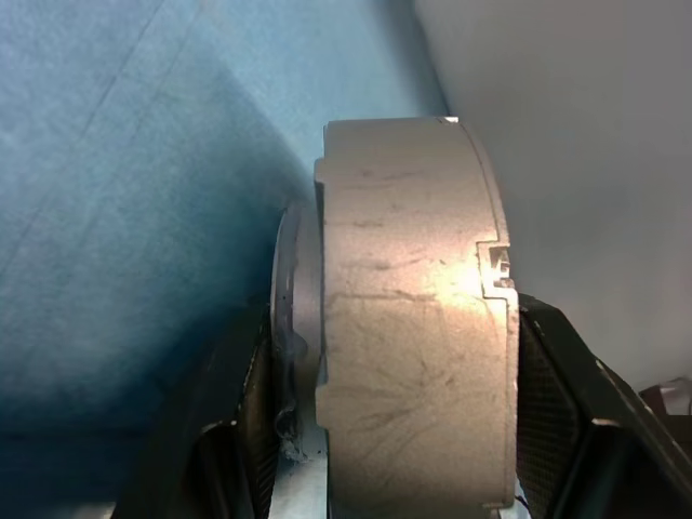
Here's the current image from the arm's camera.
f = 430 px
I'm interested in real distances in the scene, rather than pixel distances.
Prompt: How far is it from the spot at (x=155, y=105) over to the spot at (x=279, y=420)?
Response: about 2.7 inches

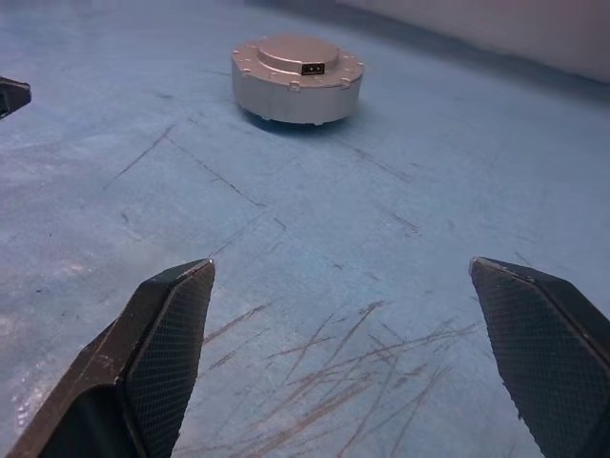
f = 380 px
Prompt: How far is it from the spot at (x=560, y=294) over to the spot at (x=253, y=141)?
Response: about 8.4 inches

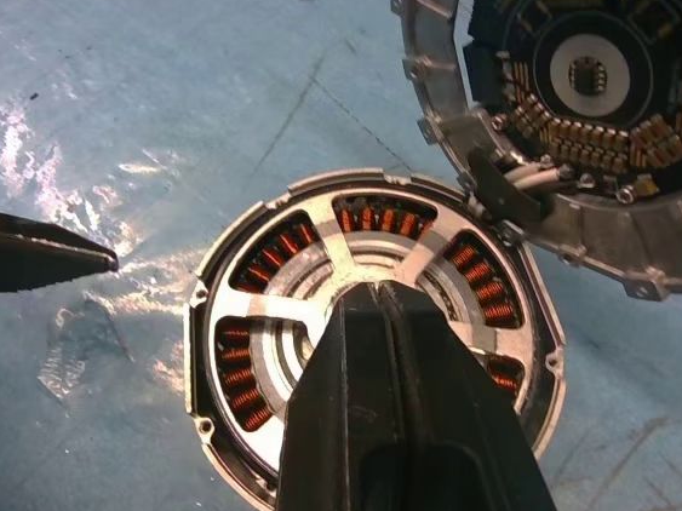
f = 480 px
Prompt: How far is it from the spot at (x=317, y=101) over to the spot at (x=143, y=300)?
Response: about 4.2 inches

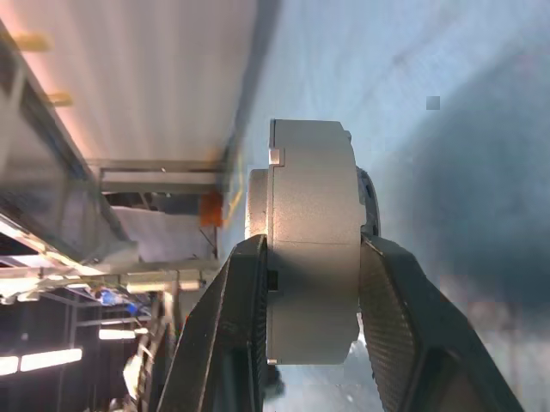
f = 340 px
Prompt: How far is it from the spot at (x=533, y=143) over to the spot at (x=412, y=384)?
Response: about 3.7 inches

